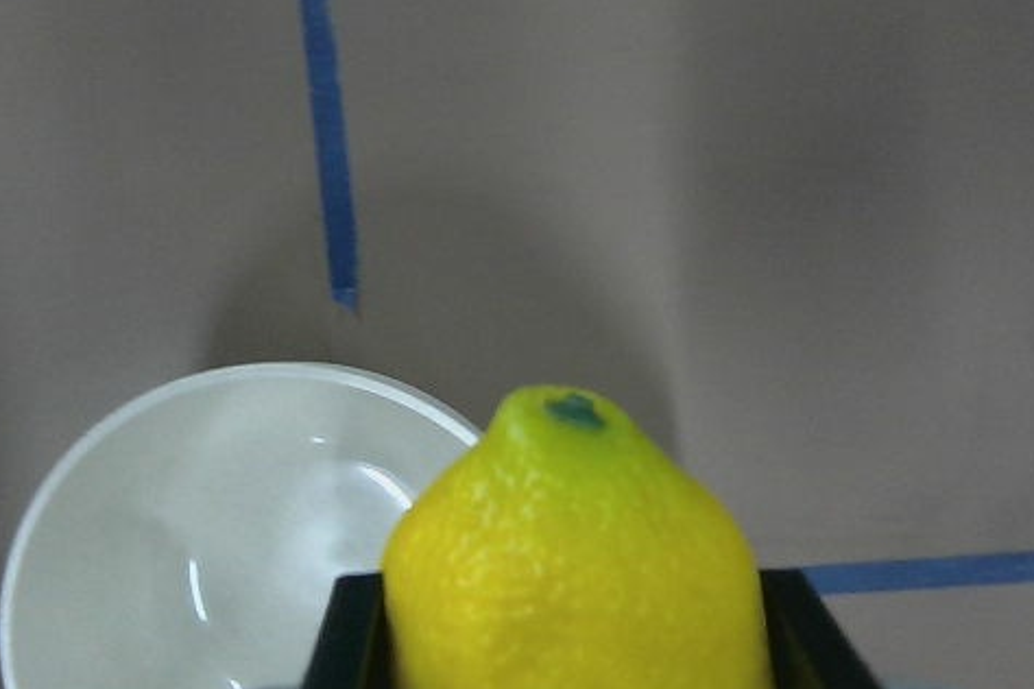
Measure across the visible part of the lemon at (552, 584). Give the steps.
Actual size: about 5.3 cm
Endpoints: (385, 584), (758, 584)
Size in the image = 758 - 385 = 373 px
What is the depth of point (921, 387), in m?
0.307
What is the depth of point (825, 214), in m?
0.303
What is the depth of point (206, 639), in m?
0.317
